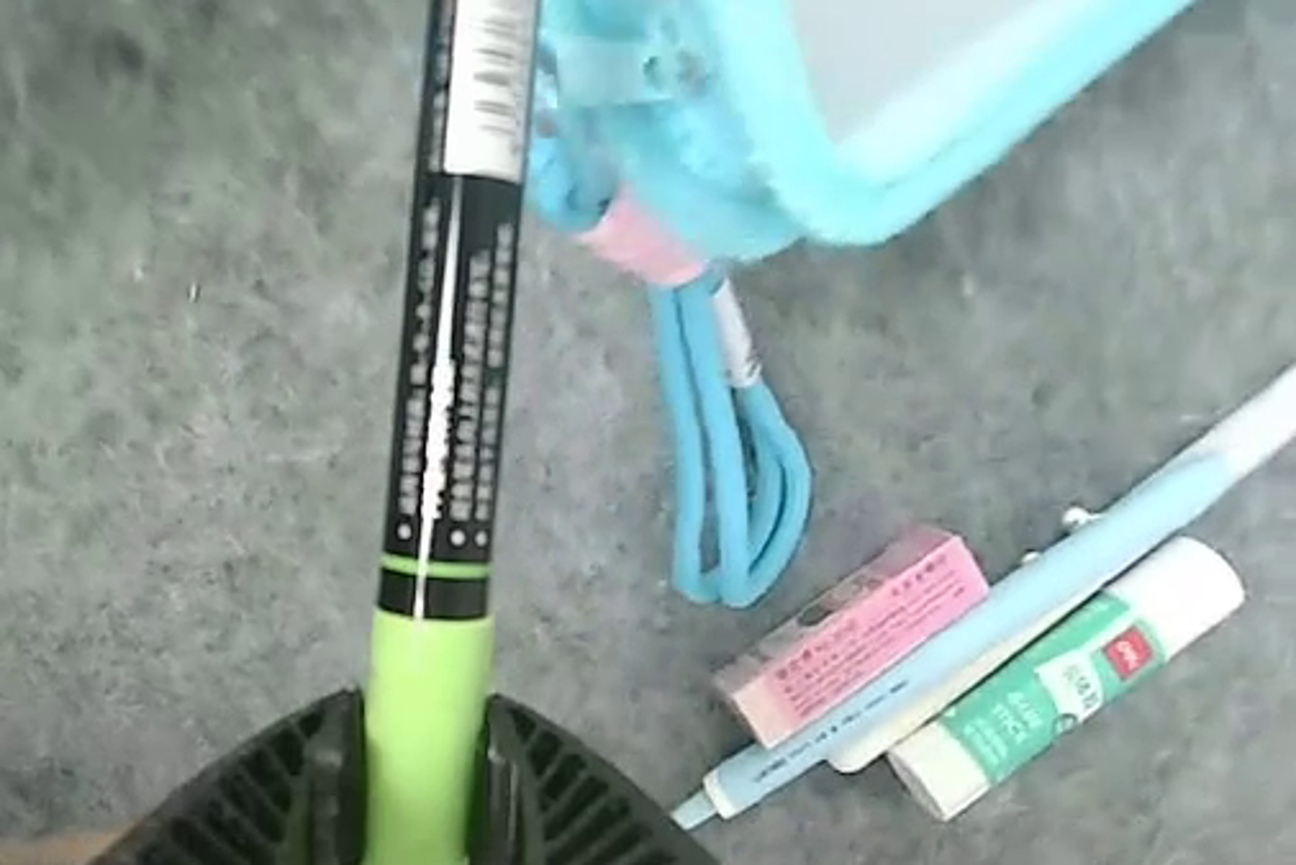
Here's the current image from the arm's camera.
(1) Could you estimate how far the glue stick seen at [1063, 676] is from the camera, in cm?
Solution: About 25 cm.
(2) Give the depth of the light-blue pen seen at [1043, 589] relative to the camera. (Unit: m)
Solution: About 0.25 m.
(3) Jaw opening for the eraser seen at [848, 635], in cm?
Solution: roughly 2 cm
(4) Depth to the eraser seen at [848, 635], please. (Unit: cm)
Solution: Roughly 24 cm.
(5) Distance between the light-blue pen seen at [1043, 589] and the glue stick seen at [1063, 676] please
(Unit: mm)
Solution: 19 mm
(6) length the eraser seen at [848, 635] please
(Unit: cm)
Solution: 6 cm, roughly.
